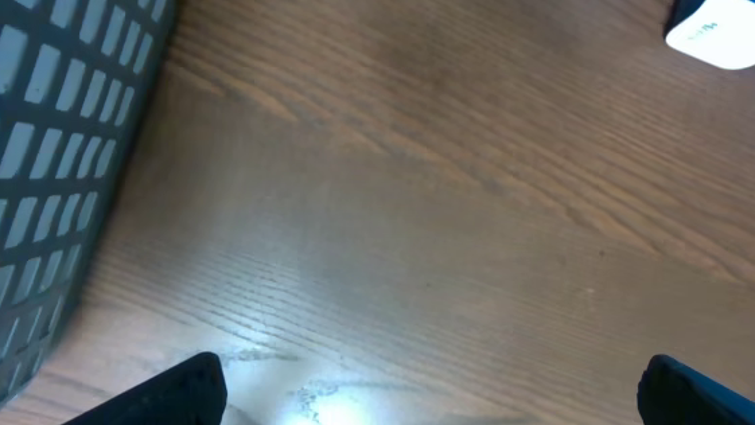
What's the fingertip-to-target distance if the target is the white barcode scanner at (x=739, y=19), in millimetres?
Close to 411 millimetres.
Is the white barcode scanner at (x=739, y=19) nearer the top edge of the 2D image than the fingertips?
Yes.
